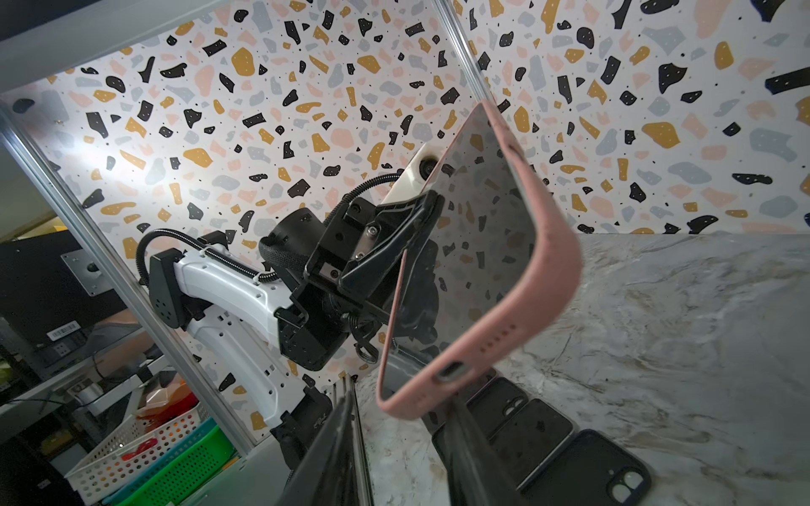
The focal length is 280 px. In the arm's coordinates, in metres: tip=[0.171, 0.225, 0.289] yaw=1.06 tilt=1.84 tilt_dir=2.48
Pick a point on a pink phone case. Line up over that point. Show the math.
Pink phone case: at (547, 281)
Going straight down, the gripper lands at: (395, 412)
Gap right in the picture: about 0.048 m
Gap up in the picture: about -0.035 m, after correcting for the viewing angle (in raw pixels, the point is above the landing spot)
Picture right, in the arm's axes = (cos(yaw), sin(yaw)) = (cos(1.06), sin(1.06)) = (0.489, 0.872)
Picture up, in the arm's axes = (-sin(yaw), cos(yaw)) = (-0.872, 0.489)
Move = gap right * picture right + gap up * picture up = 0.048 * (0.489, 0.872) + (-0.035) * (-0.872, 0.489) = (0.054, 0.025) m
Goal = tip + move = (0.171, 0.225) + (0.054, 0.025) = (0.225, 0.250) m
Length of the move = sqrt(0.054^2 + 0.025^2) = 0.060 m
Lined up to begin with (within 0.02 m)? 0.060 >= 0.02, so no
